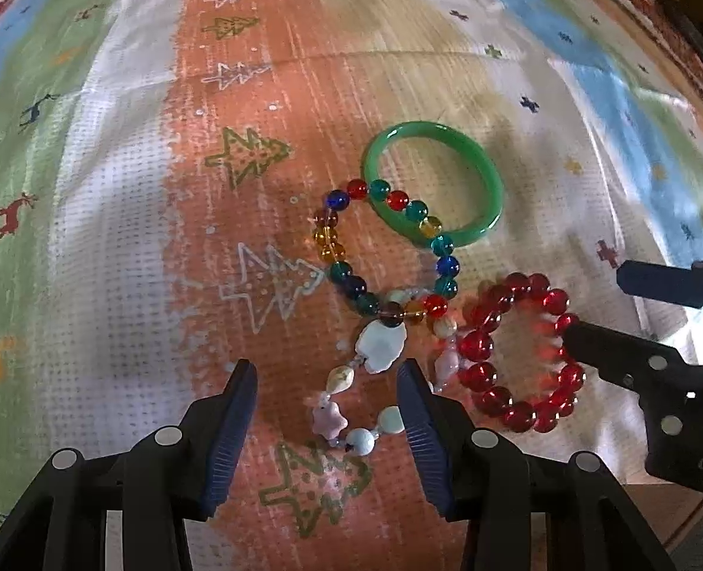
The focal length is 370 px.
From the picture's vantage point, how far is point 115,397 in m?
0.115

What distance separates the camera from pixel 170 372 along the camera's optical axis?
124 millimetres

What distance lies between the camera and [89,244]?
0.134 m

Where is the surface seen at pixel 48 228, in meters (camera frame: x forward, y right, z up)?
(0.132, -0.148, 0.028)

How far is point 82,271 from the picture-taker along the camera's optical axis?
0.423 ft

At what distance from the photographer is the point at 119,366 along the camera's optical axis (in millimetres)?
120

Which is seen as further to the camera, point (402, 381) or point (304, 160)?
point (304, 160)

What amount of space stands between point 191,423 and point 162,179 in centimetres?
12.1

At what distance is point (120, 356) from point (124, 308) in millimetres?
20

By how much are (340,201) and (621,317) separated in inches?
6.52

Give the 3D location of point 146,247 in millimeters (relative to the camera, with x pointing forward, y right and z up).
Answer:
(138, -88, 16)

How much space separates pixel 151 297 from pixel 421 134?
15.7 cm

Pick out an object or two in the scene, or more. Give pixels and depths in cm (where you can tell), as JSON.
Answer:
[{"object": "green bangle", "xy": [431, 185]}, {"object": "shell-and-pearl bracelet", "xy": [381, 362]}, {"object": "striped cloth", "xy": [83, 222], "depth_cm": 13.7}]

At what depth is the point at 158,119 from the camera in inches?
6.42

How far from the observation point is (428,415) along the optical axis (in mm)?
88

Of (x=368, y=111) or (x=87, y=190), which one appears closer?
(x=87, y=190)

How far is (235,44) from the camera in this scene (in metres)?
0.194

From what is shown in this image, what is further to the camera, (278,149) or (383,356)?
(278,149)
